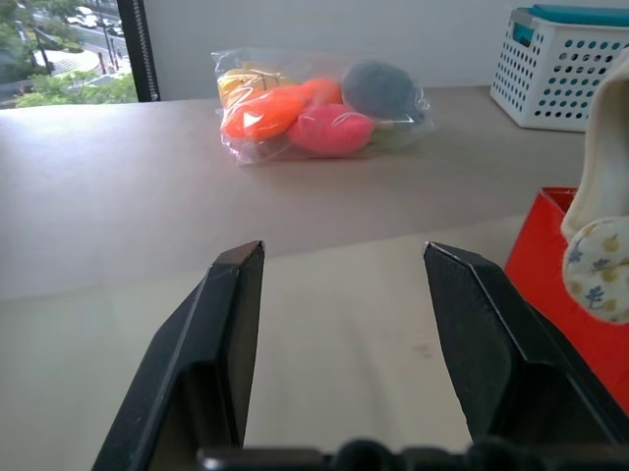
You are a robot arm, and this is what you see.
> Pixel (43, 255) is how far from the camera?
A. 12.6 cm
B. 6.3 cm
C. 3.2 cm
D. 25.3 cm
D. 25.3 cm
> Pixel (264, 180) is how far from the camera?
A. 34.6 cm
B. 53.7 cm
A. 34.6 cm
> Pixel (498, 310) is how far from the camera?
A. 1.8 cm
B. 6.7 cm
C. 13.1 cm
D. 3.5 cm
B. 6.7 cm
> Pixel (569, 222) is how far from the camera?
A. 9.0 cm
B. 16.2 cm
C. 29.3 cm
D. 53.0 cm
B. 16.2 cm
> Pixel (336, 377) is how far from the camera?
A. 163.3 cm
B. 39.0 cm
C. 79.8 cm
D. 19.1 cm
D. 19.1 cm
> Pixel (207, 299) is how far from the camera?
A. 4.1 cm
B. 6.9 cm
B. 6.9 cm
> how far away is pixel (294, 178) from the camera in this shot
A. 34.9 cm
B. 71.4 cm
C. 24.4 cm
D. 49.9 cm
A. 34.9 cm
> Please determine how far apart pixel (264, 180) and pixel (294, 178) are. I need it in centimeters.
2.6 cm
